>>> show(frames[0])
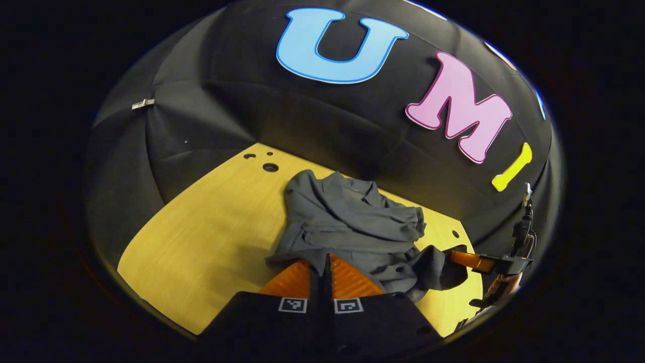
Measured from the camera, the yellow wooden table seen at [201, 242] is 8.9 inches away.
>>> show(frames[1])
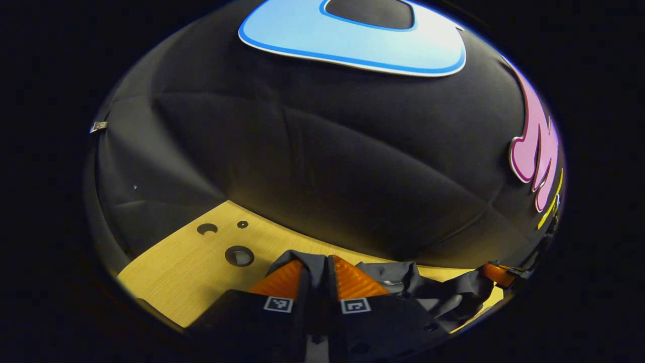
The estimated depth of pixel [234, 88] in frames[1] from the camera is 5.9 inches.
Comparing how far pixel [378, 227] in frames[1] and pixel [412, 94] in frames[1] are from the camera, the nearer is pixel [412, 94] in frames[1].
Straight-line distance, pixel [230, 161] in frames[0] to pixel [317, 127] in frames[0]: 12.3 inches.
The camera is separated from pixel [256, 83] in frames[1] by 5.6 inches.
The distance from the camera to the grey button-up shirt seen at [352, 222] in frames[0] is 14.6 inches.
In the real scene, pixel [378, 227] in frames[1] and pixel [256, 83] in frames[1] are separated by 11.3 inches, point to point.
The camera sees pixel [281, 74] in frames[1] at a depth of 5.2 inches.
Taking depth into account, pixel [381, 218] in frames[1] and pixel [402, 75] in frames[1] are 8.2 inches apart.
